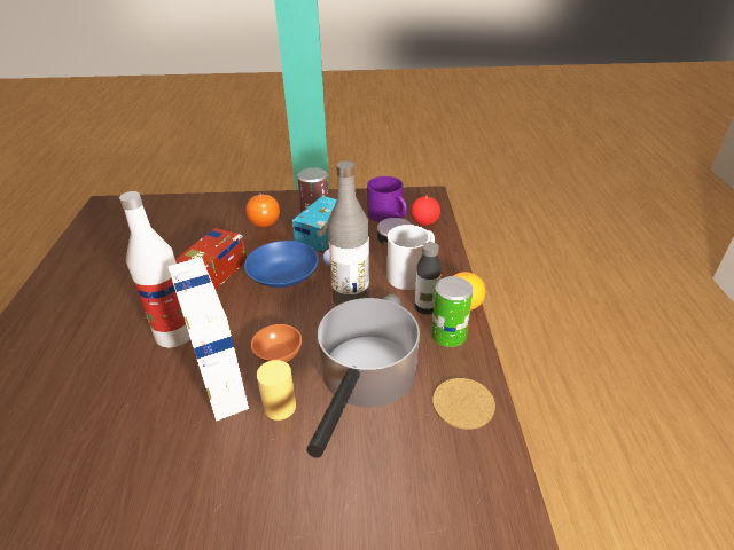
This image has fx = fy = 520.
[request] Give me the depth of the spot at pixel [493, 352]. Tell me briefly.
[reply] Looking through the camera, the spot at pixel [493, 352] is about 1.0 m away.
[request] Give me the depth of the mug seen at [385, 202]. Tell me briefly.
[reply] Looking through the camera, the mug seen at [385, 202] is about 1.3 m away.
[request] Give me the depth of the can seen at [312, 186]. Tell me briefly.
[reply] Looking through the camera, the can seen at [312, 186] is about 1.3 m away.
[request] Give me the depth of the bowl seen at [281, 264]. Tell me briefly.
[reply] Looking through the camera, the bowl seen at [281, 264] is about 1.2 m away.
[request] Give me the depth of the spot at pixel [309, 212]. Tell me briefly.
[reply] Looking through the camera, the spot at pixel [309, 212] is about 1.2 m away.
